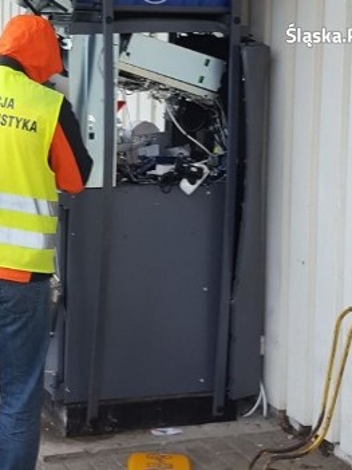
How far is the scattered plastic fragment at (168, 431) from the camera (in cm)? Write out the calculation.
Opposite edges: (150, 433), (182, 430)
True size ≈ 14.7 cm
Size in pixels = √((182 − 150)² + (433 − 430)²) = 32 px
Focal length ≈ 1120 px
Distance from the camera = focal length × true size ÷ size in pixels = 1120 × 14.7 ÷ 32 = 514.5 cm
